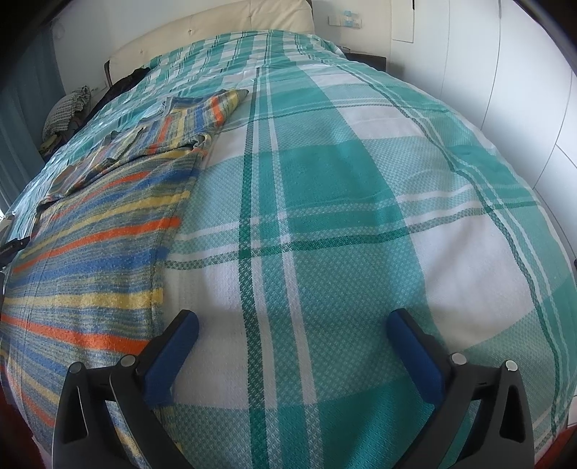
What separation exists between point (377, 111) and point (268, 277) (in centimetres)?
21.6

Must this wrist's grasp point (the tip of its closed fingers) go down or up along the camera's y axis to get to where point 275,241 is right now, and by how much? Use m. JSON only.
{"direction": "up", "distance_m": 0.040}

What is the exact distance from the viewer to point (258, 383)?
77mm

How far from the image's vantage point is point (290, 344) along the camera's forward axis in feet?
0.28

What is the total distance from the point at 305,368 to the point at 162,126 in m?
0.34

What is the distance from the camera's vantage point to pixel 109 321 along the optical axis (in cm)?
8.8

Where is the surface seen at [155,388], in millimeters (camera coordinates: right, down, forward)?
(-47, 48, 54)

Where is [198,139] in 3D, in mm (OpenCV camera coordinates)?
(-96, -111, 192)

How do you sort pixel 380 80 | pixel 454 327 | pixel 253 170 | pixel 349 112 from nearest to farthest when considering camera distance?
1. pixel 454 327
2. pixel 253 170
3. pixel 349 112
4. pixel 380 80

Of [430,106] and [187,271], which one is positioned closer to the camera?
[187,271]

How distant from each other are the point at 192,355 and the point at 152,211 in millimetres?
109

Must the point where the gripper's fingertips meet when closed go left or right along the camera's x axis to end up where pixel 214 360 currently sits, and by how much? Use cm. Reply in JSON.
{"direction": "left", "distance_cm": 3.5}

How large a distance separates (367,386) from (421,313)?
1.64 inches

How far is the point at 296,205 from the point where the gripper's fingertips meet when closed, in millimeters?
62

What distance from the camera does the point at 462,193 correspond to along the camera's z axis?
0.404ft

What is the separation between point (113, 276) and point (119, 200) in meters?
0.09

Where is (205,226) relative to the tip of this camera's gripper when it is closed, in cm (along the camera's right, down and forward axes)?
(-5.5, -5.0, 0.1)

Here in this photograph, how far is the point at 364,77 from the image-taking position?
0.28 metres

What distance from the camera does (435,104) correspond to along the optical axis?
0.22 m

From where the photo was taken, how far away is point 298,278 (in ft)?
0.34

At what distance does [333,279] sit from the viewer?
101 mm

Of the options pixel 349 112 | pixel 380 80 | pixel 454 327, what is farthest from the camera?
pixel 380 80

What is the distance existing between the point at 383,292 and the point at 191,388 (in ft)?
0.32

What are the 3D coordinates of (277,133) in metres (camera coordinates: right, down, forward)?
(-0.014, -0.109, 0.190)

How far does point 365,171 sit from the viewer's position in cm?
14.4

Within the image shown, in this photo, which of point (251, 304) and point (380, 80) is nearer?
point (251, 304)

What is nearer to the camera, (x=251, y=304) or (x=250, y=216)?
(x=251, y=304)
